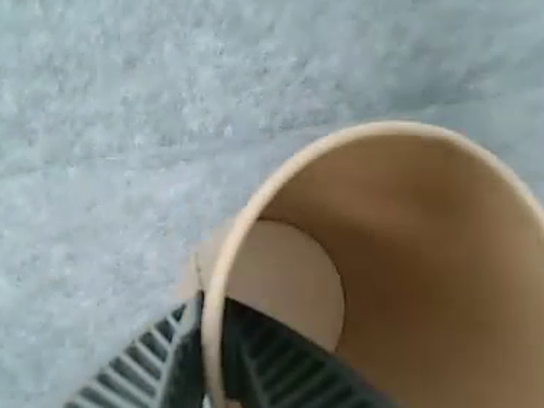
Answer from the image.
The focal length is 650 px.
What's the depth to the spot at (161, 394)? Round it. approx. 10 centimeters
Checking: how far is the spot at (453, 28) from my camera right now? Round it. approx. 29 centimeters
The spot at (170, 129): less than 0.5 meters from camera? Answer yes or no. yes
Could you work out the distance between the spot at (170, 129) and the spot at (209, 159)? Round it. approx. 2 centimeters
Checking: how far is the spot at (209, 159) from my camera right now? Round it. approx. 28 centimeters
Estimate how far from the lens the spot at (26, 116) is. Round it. approx. 29 centimeters
